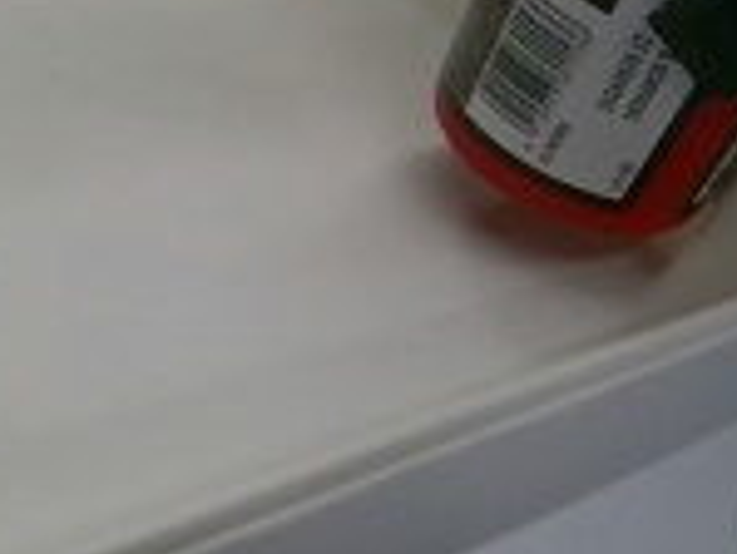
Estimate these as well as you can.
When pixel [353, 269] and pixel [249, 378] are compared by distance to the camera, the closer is pixel [249, 378].
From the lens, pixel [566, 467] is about 0.192 m away.
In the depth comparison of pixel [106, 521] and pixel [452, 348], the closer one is pixel [106, 521].
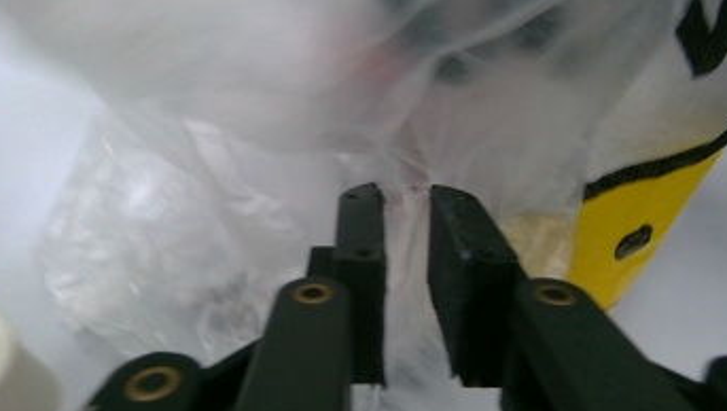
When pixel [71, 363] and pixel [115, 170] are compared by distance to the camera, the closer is pixel [71, 363].
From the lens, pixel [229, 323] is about 0.181 m away.
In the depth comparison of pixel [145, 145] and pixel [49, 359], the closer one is pixel [49, 359].
